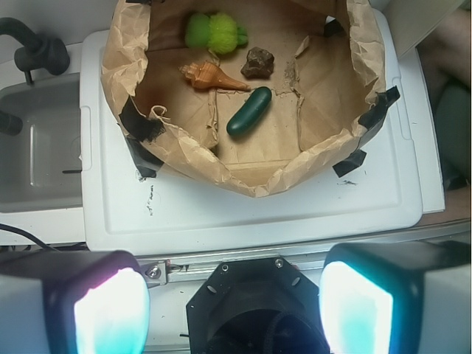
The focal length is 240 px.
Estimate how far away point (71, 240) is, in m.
0.294
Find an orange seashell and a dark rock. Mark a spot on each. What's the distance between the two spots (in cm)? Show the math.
Orange seashell: at (210, 75), depth ≈ 27.9 cm
Dark rock: at (257, 63), depth ≈ 27.8 cm
Difference across the image ≈ 5.6 cm
Depth difference = 27.9 - 27.8 = 0.1 cm
Distance = √(difference across the image² + depth difference²) = √(5.6² + 0.1²) = 5.6 cm
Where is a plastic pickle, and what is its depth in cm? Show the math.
Pixel: (248, 111)
Edge pixels: (231, 136), (270, 89)
Span in pixels = √((270 - 231)² + (136 - 89)²) = 61 px
True span ≈ 7.3 cm
Depth = focal length · true span / span in pixels = 240 · 7.3 / 61 = 28.7 cm
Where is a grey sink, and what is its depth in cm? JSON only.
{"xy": [37, 147], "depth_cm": 30.9}
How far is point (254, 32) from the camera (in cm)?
30.2
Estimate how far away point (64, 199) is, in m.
0.300
